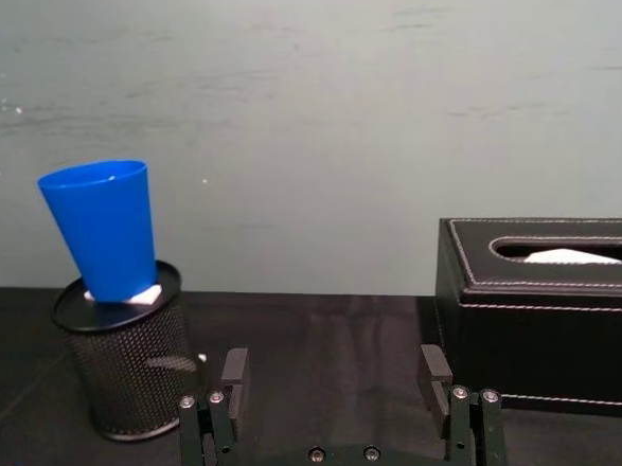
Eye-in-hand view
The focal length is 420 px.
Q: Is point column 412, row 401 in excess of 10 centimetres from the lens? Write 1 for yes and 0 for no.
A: 1
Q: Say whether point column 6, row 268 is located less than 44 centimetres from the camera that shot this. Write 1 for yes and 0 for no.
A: 0
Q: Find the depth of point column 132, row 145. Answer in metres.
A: roughly 0.718 metres
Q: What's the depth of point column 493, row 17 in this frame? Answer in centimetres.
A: roughly 58.5 centimetres
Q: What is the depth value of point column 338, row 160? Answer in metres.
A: roughly 0.690 metres
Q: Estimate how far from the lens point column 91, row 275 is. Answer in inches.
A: roughly 10.1 inches
